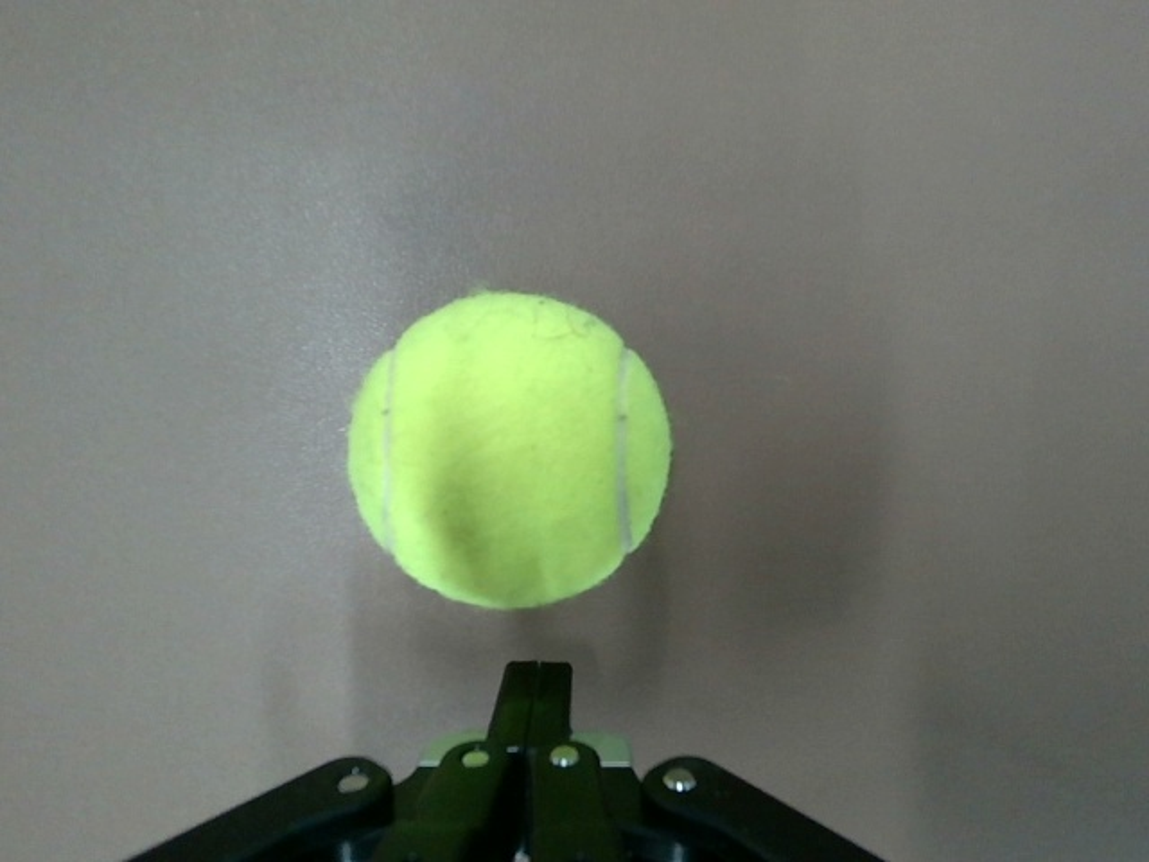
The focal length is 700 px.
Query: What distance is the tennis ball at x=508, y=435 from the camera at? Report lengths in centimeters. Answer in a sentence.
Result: From the lens, the tennis ball at x=508, y=435 is about 12.5 cm away.
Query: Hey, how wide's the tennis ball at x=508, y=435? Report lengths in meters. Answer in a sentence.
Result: A gripper closing on the tennis ball at x=508, y=435 needs an opening of about 0.063 m.
